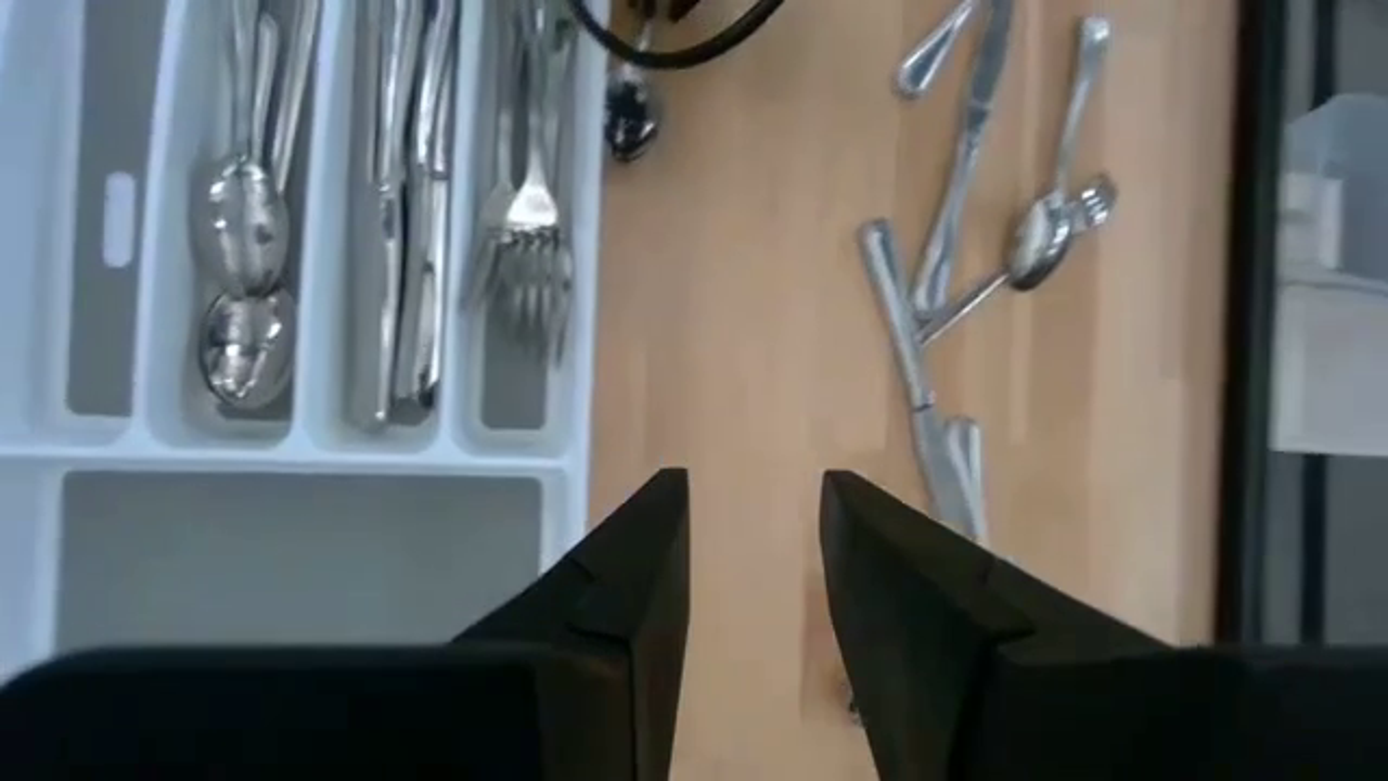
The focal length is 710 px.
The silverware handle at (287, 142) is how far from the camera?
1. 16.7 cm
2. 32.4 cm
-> 2
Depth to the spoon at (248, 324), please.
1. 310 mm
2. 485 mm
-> 1
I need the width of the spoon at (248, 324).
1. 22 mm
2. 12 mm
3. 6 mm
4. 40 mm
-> 4
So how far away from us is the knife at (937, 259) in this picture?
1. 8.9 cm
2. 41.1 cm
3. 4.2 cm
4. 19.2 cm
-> 2
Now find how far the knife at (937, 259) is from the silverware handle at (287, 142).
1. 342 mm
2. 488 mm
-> 1
